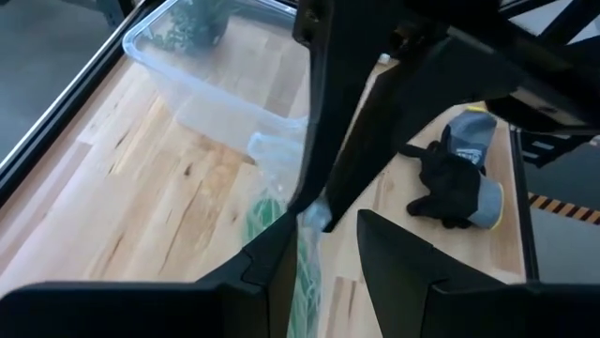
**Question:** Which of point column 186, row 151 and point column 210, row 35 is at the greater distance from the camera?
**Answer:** point column 210, row 35

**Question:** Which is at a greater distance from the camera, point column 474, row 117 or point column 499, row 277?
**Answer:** point column 474, row 117

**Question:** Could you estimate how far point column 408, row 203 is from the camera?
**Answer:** approx. 48 centimeters

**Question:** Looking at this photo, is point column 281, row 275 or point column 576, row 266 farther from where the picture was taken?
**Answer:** point column 576, row 266

